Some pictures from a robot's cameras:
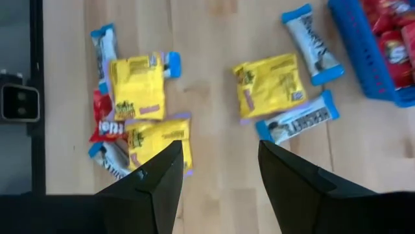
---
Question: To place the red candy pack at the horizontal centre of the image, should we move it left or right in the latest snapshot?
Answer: Left

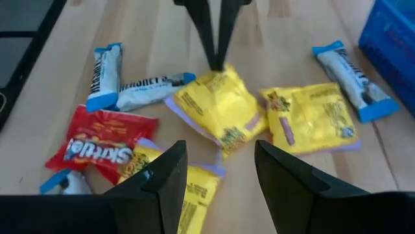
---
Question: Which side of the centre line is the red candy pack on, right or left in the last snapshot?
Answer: Left

